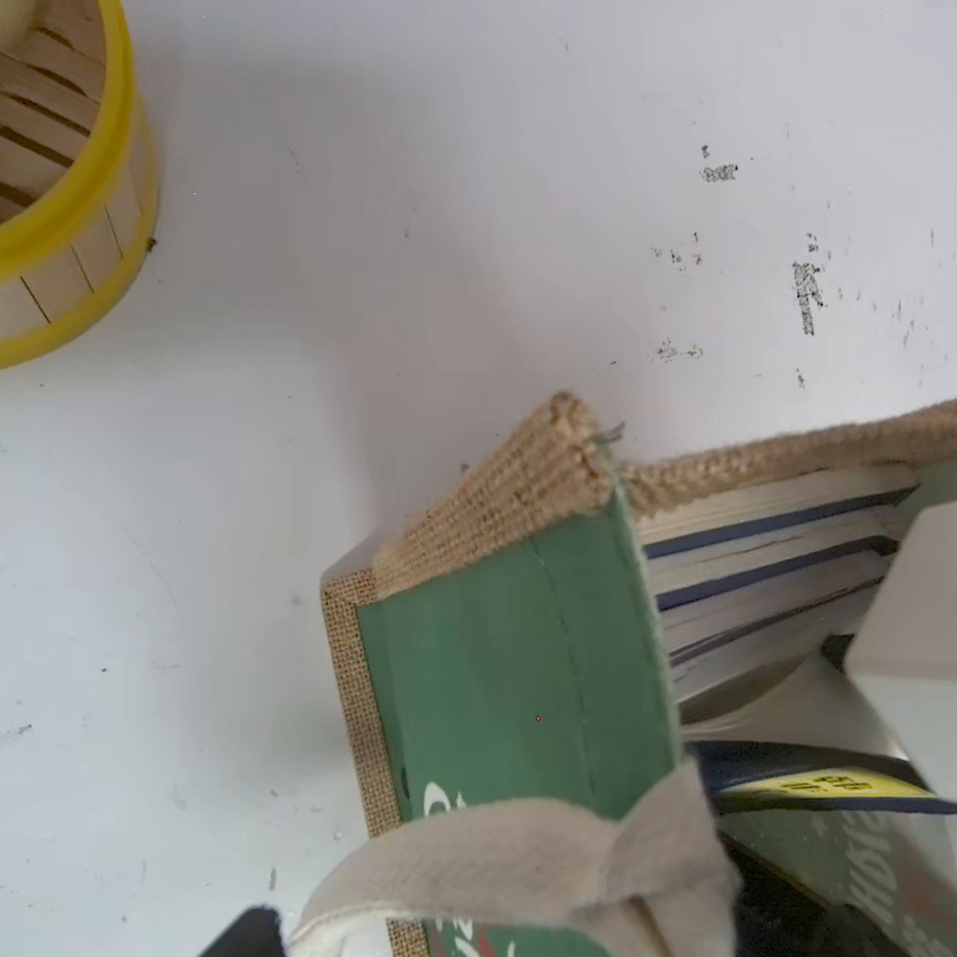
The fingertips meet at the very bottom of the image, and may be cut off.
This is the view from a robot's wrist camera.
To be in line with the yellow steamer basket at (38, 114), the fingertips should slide eighteen centimetres left.
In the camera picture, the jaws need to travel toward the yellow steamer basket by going up.
